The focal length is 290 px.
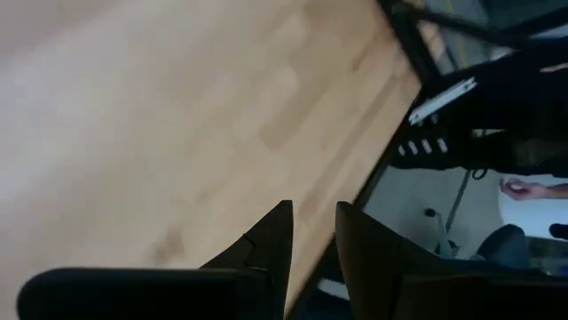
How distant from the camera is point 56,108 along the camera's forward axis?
309mm

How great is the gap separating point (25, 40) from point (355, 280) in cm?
39.7

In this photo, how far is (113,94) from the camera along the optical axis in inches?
13.40

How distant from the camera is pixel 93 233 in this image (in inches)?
12.69

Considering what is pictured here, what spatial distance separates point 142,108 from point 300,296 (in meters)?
0.377

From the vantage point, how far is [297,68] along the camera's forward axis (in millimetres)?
502

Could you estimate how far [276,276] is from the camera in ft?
0.210

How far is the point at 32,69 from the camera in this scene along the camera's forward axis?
29.9 centimetres

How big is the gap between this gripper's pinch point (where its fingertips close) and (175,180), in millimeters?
309

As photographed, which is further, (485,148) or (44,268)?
(485,148)

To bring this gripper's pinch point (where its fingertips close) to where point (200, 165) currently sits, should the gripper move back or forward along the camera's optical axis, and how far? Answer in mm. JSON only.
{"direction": "forward", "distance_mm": 287}

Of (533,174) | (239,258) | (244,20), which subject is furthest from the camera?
(533,174)

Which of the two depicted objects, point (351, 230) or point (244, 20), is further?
point (244, 20)

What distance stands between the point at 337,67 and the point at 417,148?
45.0 centimetres

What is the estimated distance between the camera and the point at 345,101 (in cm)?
56.7

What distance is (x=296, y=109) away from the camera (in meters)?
0.496

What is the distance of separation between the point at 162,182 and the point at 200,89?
138 mm

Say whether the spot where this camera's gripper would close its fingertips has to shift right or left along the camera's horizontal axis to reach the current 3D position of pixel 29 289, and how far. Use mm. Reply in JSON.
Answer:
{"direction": "left", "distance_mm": 42}

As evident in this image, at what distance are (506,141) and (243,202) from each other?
2.256ft

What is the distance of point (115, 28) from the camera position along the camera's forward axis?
345 millimetres

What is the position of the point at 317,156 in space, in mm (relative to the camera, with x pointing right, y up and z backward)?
(55, 13, -518)

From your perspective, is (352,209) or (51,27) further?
(51,27)

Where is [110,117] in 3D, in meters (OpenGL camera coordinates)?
(-0.208, 0.054, -0.337)

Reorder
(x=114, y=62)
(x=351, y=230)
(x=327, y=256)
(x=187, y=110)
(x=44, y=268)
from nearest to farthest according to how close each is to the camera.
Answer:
(x=351, y=230), (x=44, y=268), (x=114, y=62), (x=187, y=110), (x=327, y=256)

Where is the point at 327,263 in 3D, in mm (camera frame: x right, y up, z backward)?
(73, -181, -517)

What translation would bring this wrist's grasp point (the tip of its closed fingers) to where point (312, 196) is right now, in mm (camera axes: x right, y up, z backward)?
(36, -41, -399)

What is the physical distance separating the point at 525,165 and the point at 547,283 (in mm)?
851
